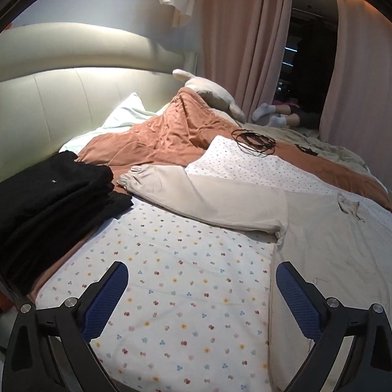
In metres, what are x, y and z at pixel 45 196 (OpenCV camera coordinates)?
(-0.258, -0.004, 0.237)

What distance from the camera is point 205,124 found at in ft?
2.758

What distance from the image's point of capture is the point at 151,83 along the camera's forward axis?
1.024 meters

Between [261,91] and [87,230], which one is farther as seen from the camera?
[261,91]

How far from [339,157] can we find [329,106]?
1.844ft

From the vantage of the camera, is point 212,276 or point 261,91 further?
point 261,91

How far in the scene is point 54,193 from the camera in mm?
252

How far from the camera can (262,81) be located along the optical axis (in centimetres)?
127.3

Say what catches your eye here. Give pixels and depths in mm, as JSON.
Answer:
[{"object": "orange quilt", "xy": [163, 142], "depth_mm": 827}, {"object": "dotted bed sheet", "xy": [175, 271], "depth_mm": 277}]

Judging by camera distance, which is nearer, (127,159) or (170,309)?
(170,309)

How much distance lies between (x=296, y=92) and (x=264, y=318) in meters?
2.186

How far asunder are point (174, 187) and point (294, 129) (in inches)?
49.34

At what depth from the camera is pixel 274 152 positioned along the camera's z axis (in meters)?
0.780

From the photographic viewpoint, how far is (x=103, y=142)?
0.611 meters

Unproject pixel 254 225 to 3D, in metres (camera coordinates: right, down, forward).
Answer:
(0.124, 0.061, 0.371)

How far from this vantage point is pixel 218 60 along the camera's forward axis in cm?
132.0

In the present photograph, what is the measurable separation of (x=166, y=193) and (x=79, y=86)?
2.196ft

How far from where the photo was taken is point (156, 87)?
41.93 inches
